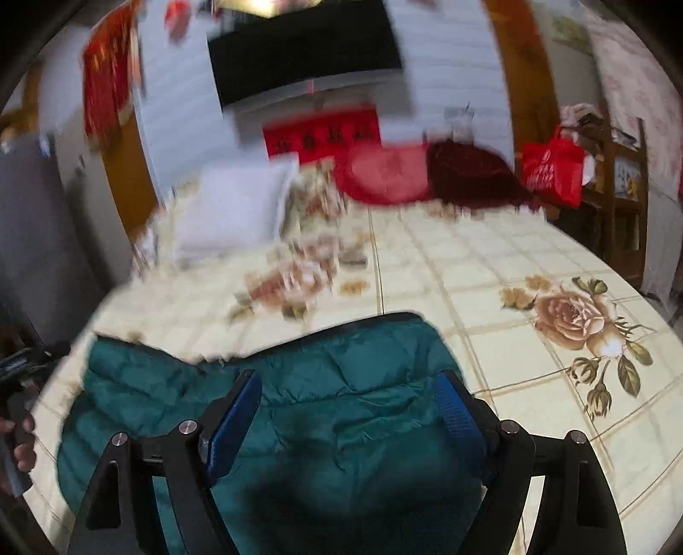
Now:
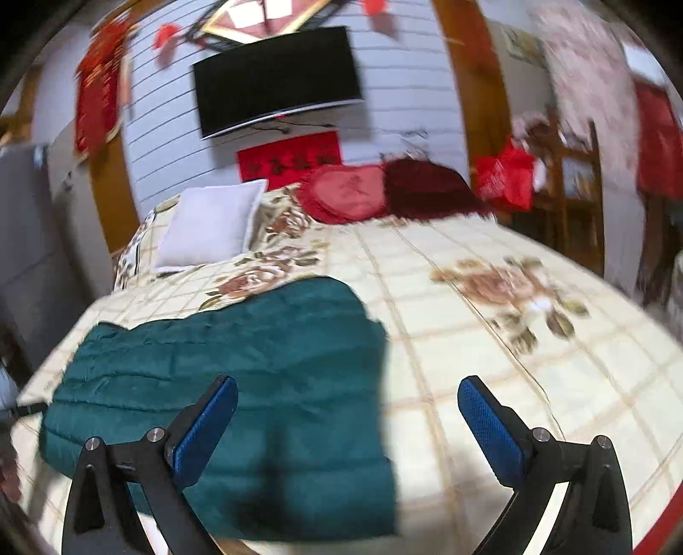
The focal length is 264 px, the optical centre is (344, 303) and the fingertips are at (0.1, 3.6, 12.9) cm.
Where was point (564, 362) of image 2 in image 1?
[631, 426]
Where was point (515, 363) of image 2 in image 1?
[590, 429]
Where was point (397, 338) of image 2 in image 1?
[477, 391]
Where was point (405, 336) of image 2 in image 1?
[486, 388]
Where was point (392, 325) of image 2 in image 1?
[471, 372]
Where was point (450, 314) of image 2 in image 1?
[531, 358]
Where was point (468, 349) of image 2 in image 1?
[548, 407]
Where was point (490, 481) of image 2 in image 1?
out of view
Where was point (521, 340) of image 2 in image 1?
[597, 397]
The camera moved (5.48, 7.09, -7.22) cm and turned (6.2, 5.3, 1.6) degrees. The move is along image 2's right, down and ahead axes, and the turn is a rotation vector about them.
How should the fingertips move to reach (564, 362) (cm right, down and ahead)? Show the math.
Same point in image 1: (631, 426)
Lens distortion: too large to triangulate
Estimated depth: about 20.6 cm
Right of the camera: about 24.0 cm
Down from the camera: about 6.5 cm
Offset = (right, down, depth) - fingertips = (24.0, 6.5, 20.6) - (0.1, 3.6, 12.9) = (23.9, 2.9, 7.7) cm
Between the fingers? no
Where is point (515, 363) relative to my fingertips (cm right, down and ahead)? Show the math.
Same point in image 1: (590, 429)
Lens distortion: too large to triangulate
Estimated depth: about 22.8 cm
Right of the camera: about 17.8 cm
Down from the camera: about 6.3 cm
Offset = (right, down, depth) - fingertips = (17.8, 6.3, 22.8) - (0.1, 3.6, 12.9) = (17.7, 2.7, 9.9) cm
Between the fingers? no
